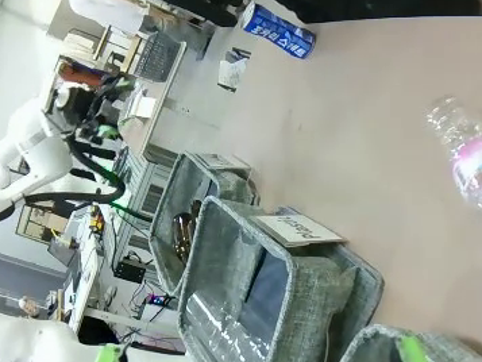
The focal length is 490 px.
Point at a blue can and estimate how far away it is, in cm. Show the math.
Position in the image: (296, 41)
Endpoints: (245, 13), (312, 49)
Apparent size = √((312 - 245)² + (49 - 13)²) = 76 px
True size ≈ 13.0 cm
Distance from the camera = focal length × true size / apparent size = 490 × 13.0 / 76 = 83.8 cm
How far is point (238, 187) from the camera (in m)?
0.82
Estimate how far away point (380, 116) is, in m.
0.59
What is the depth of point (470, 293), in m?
0.39
